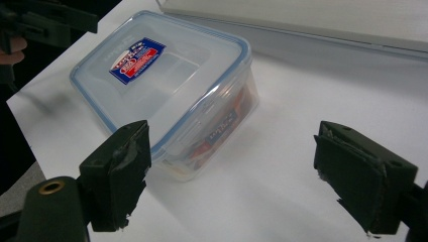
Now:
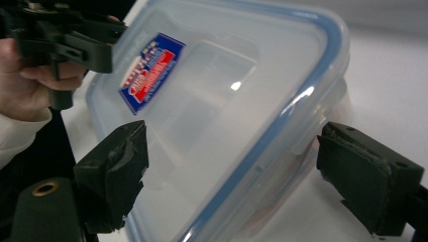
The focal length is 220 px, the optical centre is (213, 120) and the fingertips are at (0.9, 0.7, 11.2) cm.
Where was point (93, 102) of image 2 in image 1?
[78, 80]
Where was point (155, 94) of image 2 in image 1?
[142, 73]
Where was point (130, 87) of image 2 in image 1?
[121, 68]
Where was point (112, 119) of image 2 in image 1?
[104, 90]
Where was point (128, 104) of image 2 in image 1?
[120, 79]
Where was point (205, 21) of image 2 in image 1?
[178, 34]
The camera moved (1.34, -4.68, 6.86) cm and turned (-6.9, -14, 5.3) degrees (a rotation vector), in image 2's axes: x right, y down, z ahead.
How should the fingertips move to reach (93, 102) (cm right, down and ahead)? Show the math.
In image 1: (78, 80)
Lens distortion: small
Without the rotation = (78, 80) rotated by (6.9, 14, -5.3) degrees = (137, 67)
Disparity in x = 137 - 93 = 44 px
Pixels from centre = 137 - 213 = -76 px
Depth = (focal length · move right - pixels from centre · move ahead) / disparity = (220 · 1.34 - (-76) · 6.86) / 44 = (294.8 - (-521.36)) / 44 = 816.16 / 44 = 18.5 cm
Right of the camera = (x - centre x) · depth / focal length = (93 - 213) · 18.5 / 220 = -10.1 cm
Down from the camera = (y - centre y) · depth / focal length = (102 - 120) · 18.5 / 220 = -1.5 cm
From the fingertips = (right, down, depth) - fingertips = (-10.1, -1.5, 18.5) - (0.9, 0.7, 11.2) = (-11.0, -2.2, 7.3) cm
Between the fingers? no
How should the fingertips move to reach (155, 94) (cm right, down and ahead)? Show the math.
In image 1: (142, 73)
Lens distortion: small
Without the rotation = (142, 73) rotated by (6.9, 14, -5.3) degrees = (192, 52)
Disparity in y = 52 - 94 = -42 px
Pixels from centre = 52 - 120 = -68 px
Depth = (focal length · move down - pixels from centre · move ahead) / disparity = (220 · (-4.68) - (-68) · 6.86) / (-42) = (-1029.6 - (-466.48)) / (-42) = -563.12 / (-42) = 13.4 cm
Right of the camera = (x - centre x) · depth / focal length = (155 - 213) · 13.4 / 220 = -3.5 cm
Down from the camera = (y - centre y) · depth / focal length = (94 - 120) · 13.4 / 220 = -1.6 cm
From the fingertips = (right, down, depth) - fingertips = (-3.5, -1.6, 13.4) - (0.9, 0.7, 11.2) = (-4.4, -2.3, 2.2) cm
Between the fingers? no
